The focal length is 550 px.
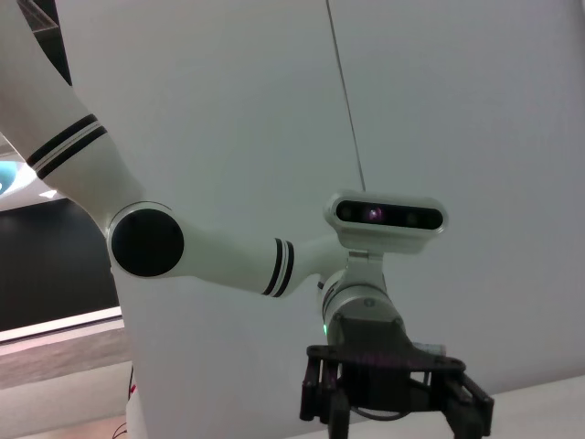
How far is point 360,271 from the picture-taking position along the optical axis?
1.535 feet

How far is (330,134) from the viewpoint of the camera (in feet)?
2.882

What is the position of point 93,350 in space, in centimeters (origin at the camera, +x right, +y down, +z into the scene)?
(-113.9, 72.1, 310.0)

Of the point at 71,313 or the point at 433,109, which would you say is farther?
the point at 71,313

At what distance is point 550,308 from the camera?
85.3cm

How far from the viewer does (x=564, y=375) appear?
0.853 m

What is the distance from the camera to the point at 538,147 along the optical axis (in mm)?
851

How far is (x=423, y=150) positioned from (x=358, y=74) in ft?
0.514

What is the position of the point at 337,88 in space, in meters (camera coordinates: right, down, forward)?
(0.062, -0.210, 0.876)

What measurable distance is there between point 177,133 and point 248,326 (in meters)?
0.331

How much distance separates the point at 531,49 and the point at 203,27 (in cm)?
51.0

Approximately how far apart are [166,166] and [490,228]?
52.0 cm

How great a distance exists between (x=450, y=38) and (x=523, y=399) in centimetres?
53.7

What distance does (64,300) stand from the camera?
3.428 metres

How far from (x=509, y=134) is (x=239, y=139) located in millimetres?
420

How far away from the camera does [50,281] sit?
11.261ft

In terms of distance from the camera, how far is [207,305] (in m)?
0.870

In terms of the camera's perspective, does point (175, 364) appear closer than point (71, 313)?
Yes

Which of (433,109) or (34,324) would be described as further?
(34,324)

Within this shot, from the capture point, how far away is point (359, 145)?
2.859ft

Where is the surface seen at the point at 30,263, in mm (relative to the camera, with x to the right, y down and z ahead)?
(-1649, 264, 3438)
